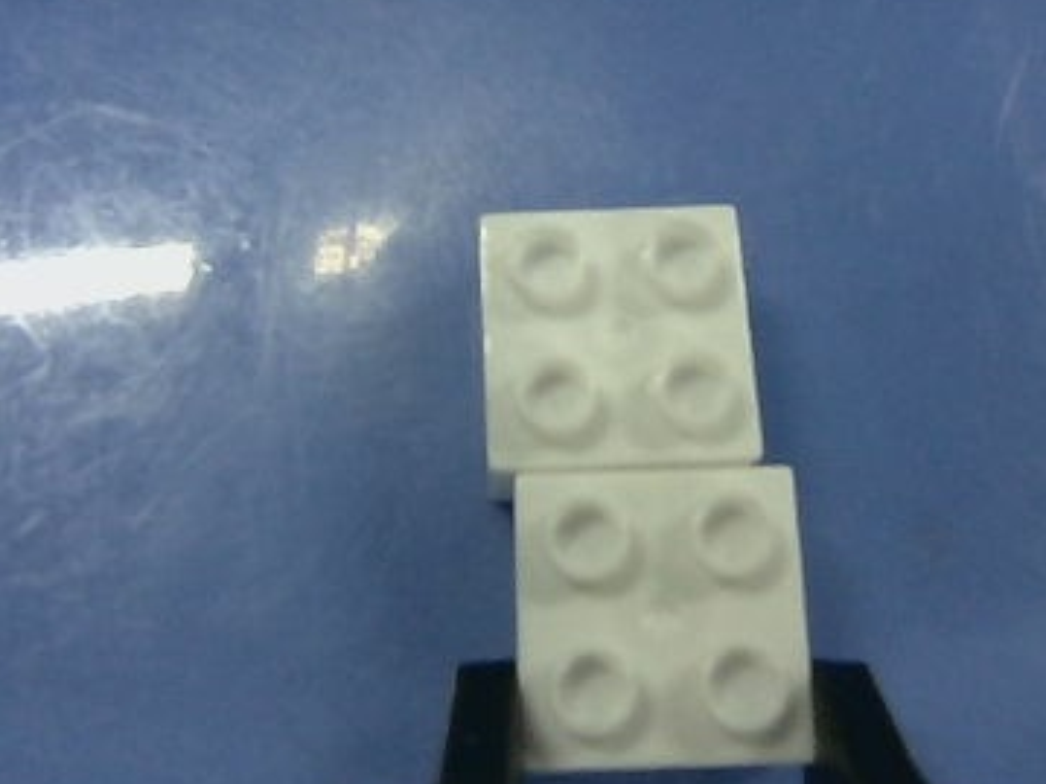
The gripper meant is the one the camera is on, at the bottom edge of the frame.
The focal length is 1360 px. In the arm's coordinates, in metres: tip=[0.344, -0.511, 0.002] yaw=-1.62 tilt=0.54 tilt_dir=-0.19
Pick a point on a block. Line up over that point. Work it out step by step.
Block: at (662, 630)
Going straight down, the gripper lands at: (662, 747)
Error right in the picture ≈ -0.002 m
Error up in the picture ≈ 0.011 m
Picture right, in the arm's axes = (cos(yaw), sin(yaw)) = (cos(-1.62), sin(-1.62)) = (-0.049, -0.999)
Picture up, in the arm's axes = (-sin(yaw), cos(yaw)) = (0.999, -0.049)
Move = error right × picture right + error up × picture up = -0.002 × (-0.049, -0.999) + 0.011 × (0.999, -0.049) = (0.011, 0.001) m
Goal = tip + move = (0.344, -0.511) + (0.011, 0.001) = (0.355, -0.510) m
Distance to move = √(0.011² + 0.001²) = 0.011 m
Lined up before moving (within 0.02 m)? 0.011 < 0.02, so yes
